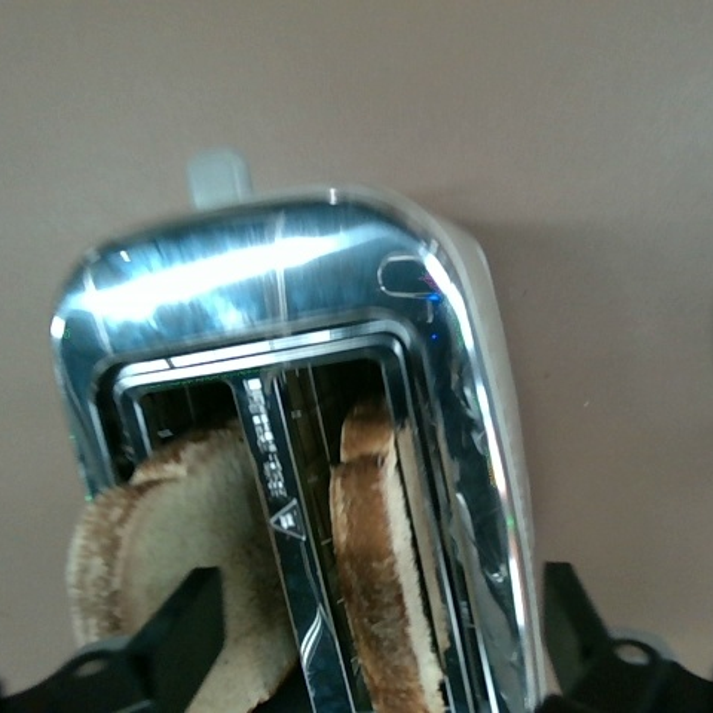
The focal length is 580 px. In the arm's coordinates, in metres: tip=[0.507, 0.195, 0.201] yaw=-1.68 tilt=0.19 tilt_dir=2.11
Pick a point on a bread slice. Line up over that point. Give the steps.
Bread slice: at (379, 580)
Spot straight below the gripper: (385, 580)
Gap right in the image ≈ -0.001 m
Gap up in the image ≈ 0.001 m
Image right, in the arm's axes = (cos(yaw), sin(yaw)) = (cos(-1.68), sin(-1.68)) = (-0.109, -0.994)
Image up, in the arm's axes = (-sin(yaw), cos(yaw)) = (0.994, -0.109)
Move = gap right × image right + gap up × image up = -0.001 × (-0.109, -0.994) + 0.001 × (0.994, -0.109) = (0.001, 0.001) m
New position = tip + move = (0.507, 0.195) + (0.001, 0.001) = (0.508, 0.196) m
Length of the move = √(0.001² + 0.001²) = 0.001 m
Lined up before moving (within 0.02 m)? 0.001 < 0.02, so yes
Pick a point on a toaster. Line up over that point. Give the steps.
Toaster: at (254, 315)
Spot straight below the gripper: (385, 580)
Gap right in the image ≈ -0.046 m
Gap up in the image ≈ 0.073 m
Image right, in the arm's axes = (cos(yaw), sin(yaw)) = (cos(-1.68), sin(-1.68)) = (-0.109, -0.994)
Image up, in the arm's axes = (-sin(yaw), cos(yaw)) = (0.994, -0.109)
Move = gap right × image right + gap up × image up = -0.046 × (-0.109, -0.994) + 0.073 × (0.994, -0.109) = (0.078, 0.038) m
New position = tip + move = (0.507, 0.195) + (0.078, 0.038) = (0.585, 0.233) m
Length of the move = √(0.078² + 0.038²) = 0.087 m
Lined up before moving (within 0.02 m)? 0.087 ≥ 0.02, so no
